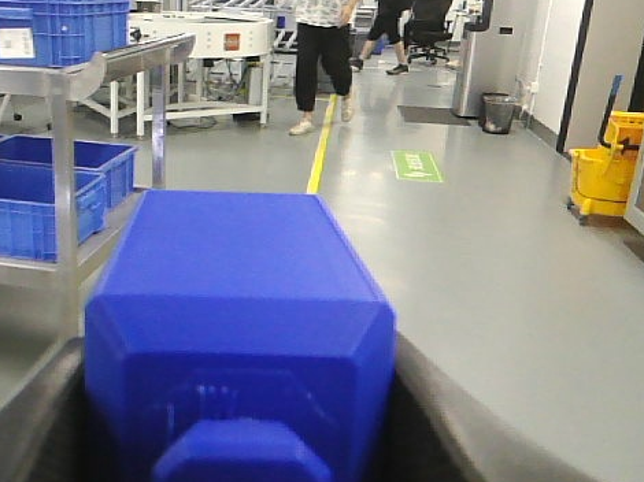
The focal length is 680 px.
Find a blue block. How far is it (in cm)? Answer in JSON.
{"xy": [236, 306], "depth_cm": 10.3}
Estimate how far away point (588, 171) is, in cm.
337.3
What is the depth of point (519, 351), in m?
2.17
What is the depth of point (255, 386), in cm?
9.1
